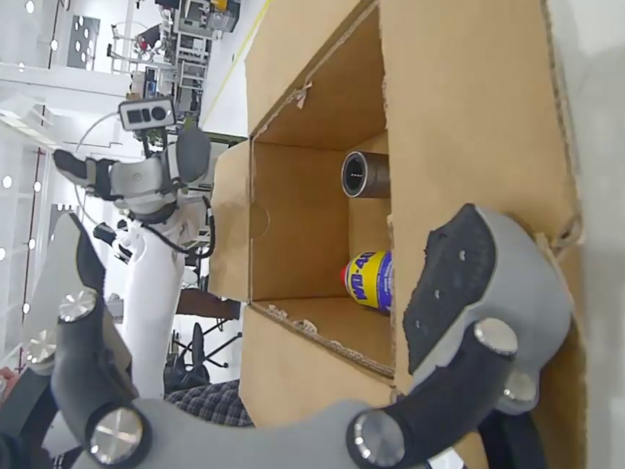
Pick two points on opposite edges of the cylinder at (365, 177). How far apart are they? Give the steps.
Actual span ~ 5.0 cm
Opposite edges: (365, 151), (365, 198)
Span in pixels = 198 - 151 = 47 px
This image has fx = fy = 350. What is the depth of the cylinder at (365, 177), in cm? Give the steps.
Depth = focal length * actual span / span in pixels = 350 * 5.0 / 47 = 37.2 cm
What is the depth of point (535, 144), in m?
0.103
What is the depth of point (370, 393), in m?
0.197
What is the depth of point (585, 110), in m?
0.231
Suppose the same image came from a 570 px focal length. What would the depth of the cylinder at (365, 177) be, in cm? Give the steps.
Depth = focal length * actual span / span in pixels = 570 * 5.0 / 47 = 60.6 cm
